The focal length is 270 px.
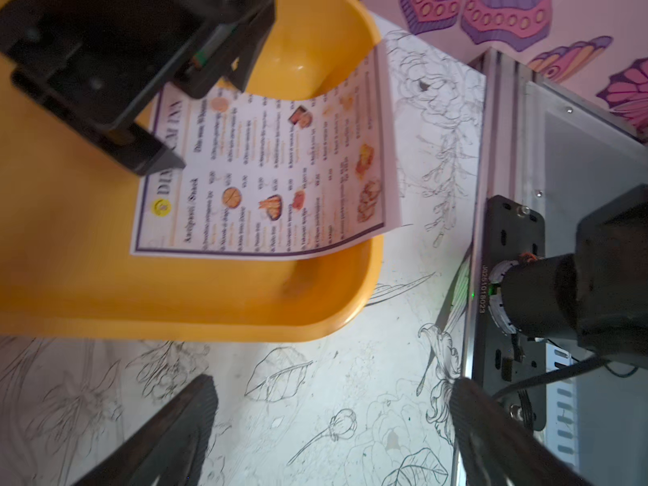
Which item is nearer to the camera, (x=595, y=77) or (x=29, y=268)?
(x=29, y=268)

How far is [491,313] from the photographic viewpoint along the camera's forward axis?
24.5 cm

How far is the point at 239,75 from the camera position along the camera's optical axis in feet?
0.64

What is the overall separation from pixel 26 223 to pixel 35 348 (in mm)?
74

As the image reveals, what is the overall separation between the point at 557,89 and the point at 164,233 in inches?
20.51

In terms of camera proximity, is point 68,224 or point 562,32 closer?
point 68,224

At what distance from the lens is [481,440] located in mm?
77

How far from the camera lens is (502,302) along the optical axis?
238 millimetres

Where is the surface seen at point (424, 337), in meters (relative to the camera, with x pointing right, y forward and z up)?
(0.088, 0.235, -0.077)

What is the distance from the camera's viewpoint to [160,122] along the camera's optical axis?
220mm

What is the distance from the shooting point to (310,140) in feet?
0.80

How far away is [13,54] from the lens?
109mm

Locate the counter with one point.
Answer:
(99, 371)

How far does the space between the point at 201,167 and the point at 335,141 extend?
0.11 metres

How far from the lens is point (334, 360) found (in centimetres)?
21.3

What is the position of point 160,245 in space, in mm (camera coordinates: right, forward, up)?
(-117, 201, -1)

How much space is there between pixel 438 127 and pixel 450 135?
16 mm
